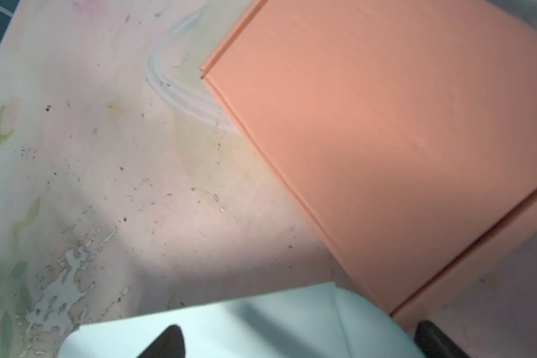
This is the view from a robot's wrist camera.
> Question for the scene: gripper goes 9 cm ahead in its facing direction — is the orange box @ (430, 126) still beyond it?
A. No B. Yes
A. No
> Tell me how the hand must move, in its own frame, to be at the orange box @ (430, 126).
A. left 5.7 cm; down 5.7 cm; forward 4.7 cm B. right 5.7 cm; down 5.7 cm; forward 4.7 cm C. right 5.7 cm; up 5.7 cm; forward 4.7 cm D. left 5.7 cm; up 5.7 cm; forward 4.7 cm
C. right 5.7 cm; up 5.7 cm; forward 4.7 cm
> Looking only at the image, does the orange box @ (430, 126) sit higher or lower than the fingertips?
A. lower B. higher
B. higher
